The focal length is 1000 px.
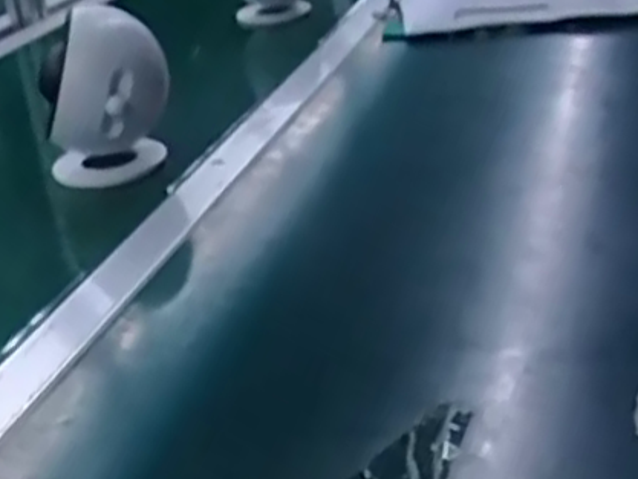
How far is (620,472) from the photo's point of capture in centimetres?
43.3

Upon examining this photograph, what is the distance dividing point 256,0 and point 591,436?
2.759 feet

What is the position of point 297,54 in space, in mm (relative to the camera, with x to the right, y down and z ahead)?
(-27, -233, 1258)

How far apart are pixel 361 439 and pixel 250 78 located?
86.4 cm

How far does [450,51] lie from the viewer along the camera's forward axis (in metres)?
1.045

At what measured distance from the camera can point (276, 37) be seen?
1.233 metres

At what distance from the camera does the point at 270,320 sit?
0.567 metres

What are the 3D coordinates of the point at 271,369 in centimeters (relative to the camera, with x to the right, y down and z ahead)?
(-2.5, 6.7, 52.0)

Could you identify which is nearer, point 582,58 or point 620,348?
point 620,348

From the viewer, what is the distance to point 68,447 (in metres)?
0.479

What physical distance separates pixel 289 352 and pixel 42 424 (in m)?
0.132

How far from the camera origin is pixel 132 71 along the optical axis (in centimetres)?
73.7

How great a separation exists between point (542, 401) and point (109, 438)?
20.7 cm

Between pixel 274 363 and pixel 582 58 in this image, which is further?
pixel 582 58

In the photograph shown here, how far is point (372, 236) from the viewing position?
2.129ft

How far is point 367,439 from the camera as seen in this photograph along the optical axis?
0.470m

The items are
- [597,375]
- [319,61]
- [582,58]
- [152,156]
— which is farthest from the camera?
[319,61]

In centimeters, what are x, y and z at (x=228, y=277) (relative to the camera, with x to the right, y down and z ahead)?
(-5.6, 2.4, 62.5)

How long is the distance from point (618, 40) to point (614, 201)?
401 millimetres

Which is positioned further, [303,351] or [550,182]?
[550,182]

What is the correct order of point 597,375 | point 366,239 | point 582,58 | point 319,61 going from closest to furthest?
point 597,375
point 366,239
point 582,58
point 319,61

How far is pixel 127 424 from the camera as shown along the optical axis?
1.618 ft

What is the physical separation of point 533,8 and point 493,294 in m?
0.619
